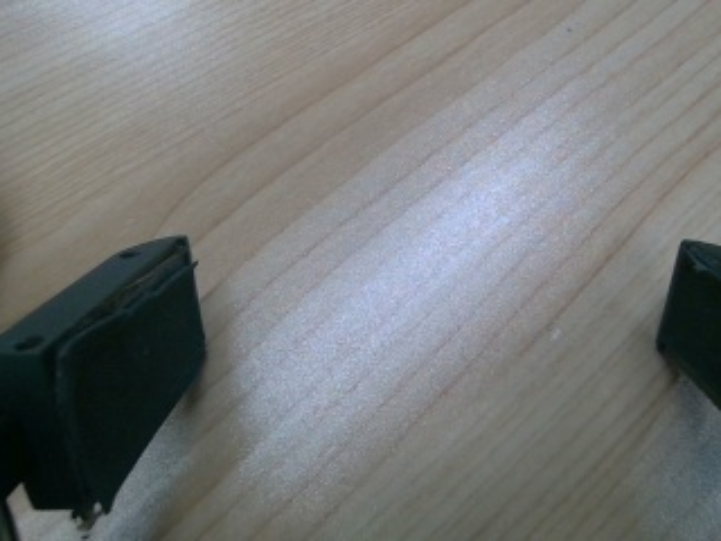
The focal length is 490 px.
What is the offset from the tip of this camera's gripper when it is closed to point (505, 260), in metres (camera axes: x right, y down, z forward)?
(0.015, -0.004, 0.002)

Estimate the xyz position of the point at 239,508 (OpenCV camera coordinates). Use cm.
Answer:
(-2.3, 4.6, 9.7)

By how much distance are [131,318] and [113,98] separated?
0.288 feet

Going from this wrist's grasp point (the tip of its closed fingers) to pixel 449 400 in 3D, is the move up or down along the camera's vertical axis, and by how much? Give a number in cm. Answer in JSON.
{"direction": "down", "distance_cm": 2.5}

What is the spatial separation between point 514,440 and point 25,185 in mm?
129

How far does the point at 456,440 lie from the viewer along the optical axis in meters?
0.10

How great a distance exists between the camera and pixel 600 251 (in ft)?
0.37

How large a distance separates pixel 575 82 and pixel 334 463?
11.6 cm

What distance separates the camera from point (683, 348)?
82 mm

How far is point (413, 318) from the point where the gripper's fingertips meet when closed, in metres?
0.01

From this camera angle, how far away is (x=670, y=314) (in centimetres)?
8.6

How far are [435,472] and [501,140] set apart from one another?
0.268 feet

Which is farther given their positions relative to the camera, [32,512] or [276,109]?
[276,109]

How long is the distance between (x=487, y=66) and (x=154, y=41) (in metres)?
0.09

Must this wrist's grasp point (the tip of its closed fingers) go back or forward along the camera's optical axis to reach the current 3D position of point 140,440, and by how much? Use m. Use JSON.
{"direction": "back", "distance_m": 0.036}

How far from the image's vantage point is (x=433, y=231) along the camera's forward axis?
0.12 metres

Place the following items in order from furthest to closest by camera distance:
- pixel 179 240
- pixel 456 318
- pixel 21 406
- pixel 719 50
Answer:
pixel 719 50 → pixel 456 318 → pixel 179 240 → pixel 21 406

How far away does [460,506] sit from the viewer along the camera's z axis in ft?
0.31

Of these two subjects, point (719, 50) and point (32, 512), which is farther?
point (719, 50)

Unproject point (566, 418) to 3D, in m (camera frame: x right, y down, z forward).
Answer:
(0.043, 0.031, 0.099)

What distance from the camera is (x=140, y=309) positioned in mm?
74

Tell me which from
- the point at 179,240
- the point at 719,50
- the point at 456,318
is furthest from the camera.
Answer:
the point at 719,50

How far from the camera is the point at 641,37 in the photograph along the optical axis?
0.448 ft

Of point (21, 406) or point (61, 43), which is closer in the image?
point (21, 406)

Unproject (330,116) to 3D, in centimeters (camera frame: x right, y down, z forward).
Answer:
(-0.8, -4.0, 12.9)

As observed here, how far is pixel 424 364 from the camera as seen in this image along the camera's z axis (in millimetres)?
105

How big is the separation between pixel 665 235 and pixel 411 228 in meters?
0.06
